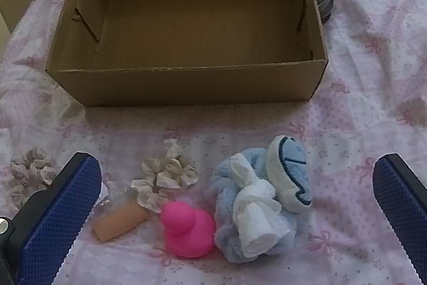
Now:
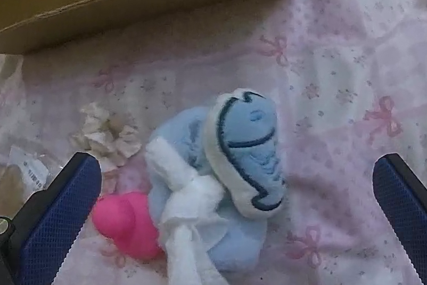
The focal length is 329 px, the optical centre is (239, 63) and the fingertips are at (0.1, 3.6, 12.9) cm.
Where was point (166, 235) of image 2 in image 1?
[238, 211]
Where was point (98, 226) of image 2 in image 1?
[166, 222]
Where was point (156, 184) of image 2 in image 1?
[227, 187]
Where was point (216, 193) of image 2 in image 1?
[273, 188]
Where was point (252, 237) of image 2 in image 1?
[290, 224]
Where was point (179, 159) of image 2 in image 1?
[250, 166]
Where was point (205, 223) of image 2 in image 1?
[268, 202]
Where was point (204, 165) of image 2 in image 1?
[261, 175]
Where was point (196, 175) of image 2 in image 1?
[258, 178]
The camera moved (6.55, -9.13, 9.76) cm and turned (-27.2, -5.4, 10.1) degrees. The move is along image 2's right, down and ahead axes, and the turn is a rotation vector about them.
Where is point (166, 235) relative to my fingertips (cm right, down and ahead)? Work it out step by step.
Same point in image 1: (238, 211)
Lens distortion: significant, but it mostly cancels in the depth
Without the rotation = (238, 211) rotated by (27.2, 5.4, -10.1) degrees = (279, 42)
Parallax in y = 42 - 235 = -193 px
Pixels from centre = 42 - 63 = -21 px
Depth = (focal length * move down - pixels from centre * move ahead) / parallax = (329 * (-9.13) - (-21) * 9.76) / (-193) = (-3003.77 - (-204.96)) / (-193) = -2798.81 / (-193) = 14.5 cm
Right of the camera: about -3.6 cm
Down from the camera: about 8.6 cm
Offset = (right, down, depth) - fingertips = (-3.6, 8.6, 14.5) - (0.1, 3.6, 12.9) = (-3.7, 5.0, 1.6) cm
Is that point where the fingertips would close? no
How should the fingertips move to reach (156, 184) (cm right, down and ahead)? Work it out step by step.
Same point in image 1: (227, 187)
Lens distortion: significant, but it mostly cancels in the depth
Without the rotation = (227, 187) rotated by (27.2, 5.4, -10.1) degrees = (265, 23)
Parallax in y = 23 - 184 = -161 px
Pixels from centre = 23 - 63 = -40 px
Depth = (focal length * move down - pixels from centre * move ahead) / parallax = (329 * (-9.13) - (-40) * 9.76) / (-161) = (-3003.77 - (-390.4)) / (-161) = -2613.37 / (-161) = 16.2 cm
Right of the camera: about -4.4 cm
Down from the camera: about 6.4 cm
Offset = (right, down, depth) - fingertips = (-4.4, 6.4, 16.2) - (0.1, 3.6, 12.9) = (-4.5, 2.8, 3.3) cm
Is that point where the fingertips would close? no
